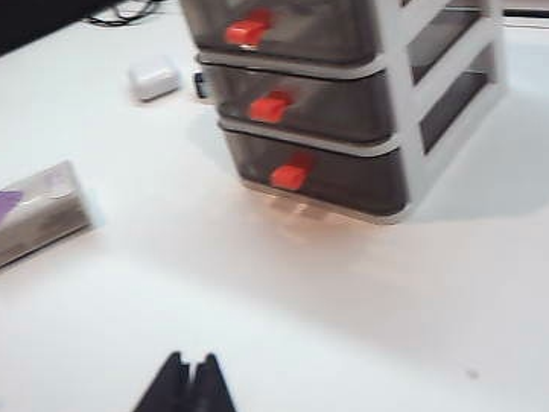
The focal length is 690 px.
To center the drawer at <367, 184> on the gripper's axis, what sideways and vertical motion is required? 65 millimeters to the right, then 160 millimeters down.
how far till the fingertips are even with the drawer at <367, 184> 255 millimeters.
